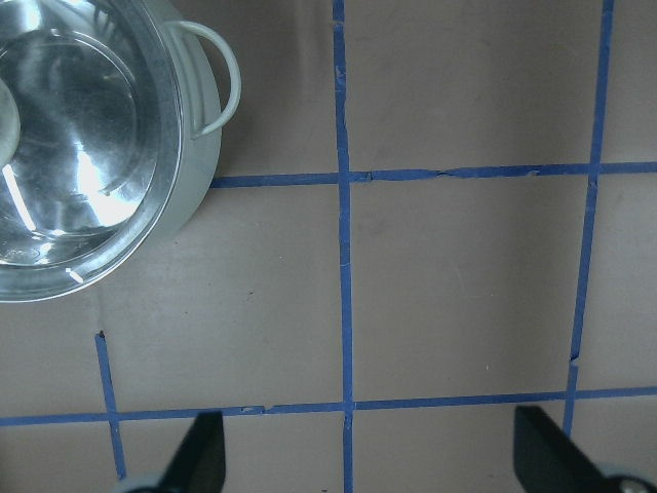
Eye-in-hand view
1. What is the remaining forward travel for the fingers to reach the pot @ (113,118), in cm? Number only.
24.4
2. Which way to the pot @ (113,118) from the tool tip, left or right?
left
